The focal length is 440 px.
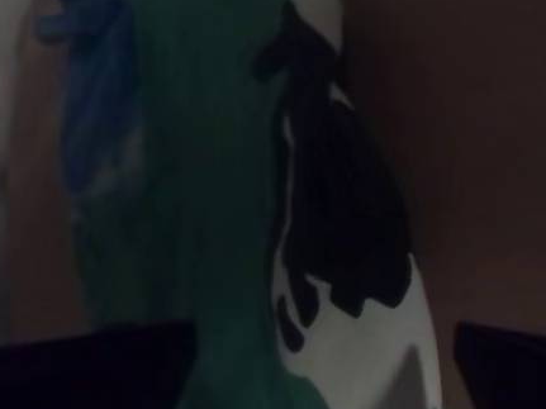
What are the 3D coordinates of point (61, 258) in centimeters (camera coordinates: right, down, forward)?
(-18.7, 4.5, 35.0)

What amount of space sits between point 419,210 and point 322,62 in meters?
0.067

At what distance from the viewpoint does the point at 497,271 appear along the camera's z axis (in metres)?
0.139

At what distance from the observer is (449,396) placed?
0.142 meters

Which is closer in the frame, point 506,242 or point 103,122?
point 506,242

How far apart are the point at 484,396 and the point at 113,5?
1.089 feet

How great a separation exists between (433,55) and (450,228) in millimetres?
73

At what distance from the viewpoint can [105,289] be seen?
26.2cm

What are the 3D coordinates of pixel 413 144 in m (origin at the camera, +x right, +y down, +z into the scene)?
(0.055, -0.024, 0.166)

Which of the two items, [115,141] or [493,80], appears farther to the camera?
[115,141]

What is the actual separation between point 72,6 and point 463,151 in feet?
1.108

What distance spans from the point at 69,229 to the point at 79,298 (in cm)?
6.1

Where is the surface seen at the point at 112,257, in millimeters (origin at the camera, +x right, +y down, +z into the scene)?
(-102, 32, 262)

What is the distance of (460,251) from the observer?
149mm

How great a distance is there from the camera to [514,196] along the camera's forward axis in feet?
0.454

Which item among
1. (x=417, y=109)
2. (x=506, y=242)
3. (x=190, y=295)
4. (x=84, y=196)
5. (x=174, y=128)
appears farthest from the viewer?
(x=84, y=196)

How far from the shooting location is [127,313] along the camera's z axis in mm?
243

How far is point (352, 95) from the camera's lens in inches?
7.35

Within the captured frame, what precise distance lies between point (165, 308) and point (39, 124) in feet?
1.075

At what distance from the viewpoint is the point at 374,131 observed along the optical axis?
0.178 metres

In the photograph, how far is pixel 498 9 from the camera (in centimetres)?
14.9

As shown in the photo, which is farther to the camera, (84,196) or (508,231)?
(84,196)

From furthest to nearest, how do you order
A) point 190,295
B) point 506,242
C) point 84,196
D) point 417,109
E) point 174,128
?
point 84,196
point 174,128
point 190,295
point 417,109
point 506,242
